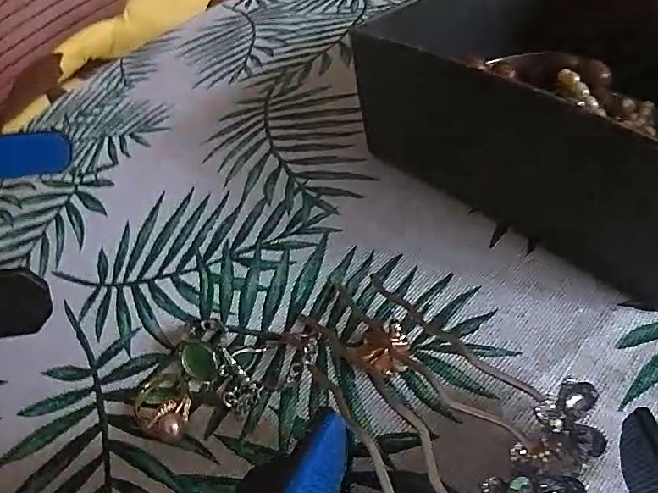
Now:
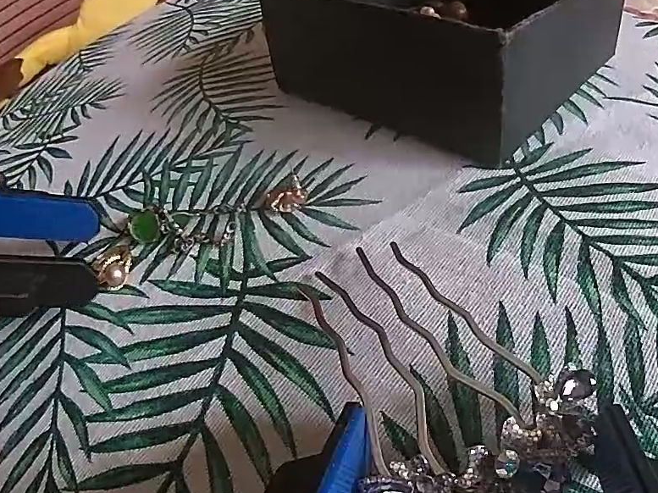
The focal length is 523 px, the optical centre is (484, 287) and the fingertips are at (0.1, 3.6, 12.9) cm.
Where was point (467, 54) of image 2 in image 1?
out of view
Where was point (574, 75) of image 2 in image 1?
out of view
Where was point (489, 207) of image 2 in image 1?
[655, 374]
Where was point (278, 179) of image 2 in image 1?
[380, 301]
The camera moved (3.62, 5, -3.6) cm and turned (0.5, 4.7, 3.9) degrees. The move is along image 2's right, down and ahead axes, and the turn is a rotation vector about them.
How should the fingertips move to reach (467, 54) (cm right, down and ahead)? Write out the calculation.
Same point in image 1: out of view, so can't triangulate
Depth ≈ 16.0 cm
Right of the camera ≈ -0.5 cm
Down from the camera ≈ -7.7 cm
From the fingertips = (right, down, depth) − fingertips = (-0.5, -7.7, 16.0) − (0.1, 3.6, 12.9) = (-0.6, -11.3, 3.1) cm
Between the fingers? no
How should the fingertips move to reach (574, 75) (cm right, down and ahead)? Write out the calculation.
Same point in image 1: out of view, so can't triangulate
Depth ≈ 21.5 cm
Right of the camera ≈ 4.0 cm
Down from the camera ≈ -9.4 cm
From the fingertips = (right, down, depth) − fingertips = (4.0, -9.4, 21.5) − (0.1, 3.6, 12.9) = (3.9, -13.0, 8.6) cm
Between the fingers? no
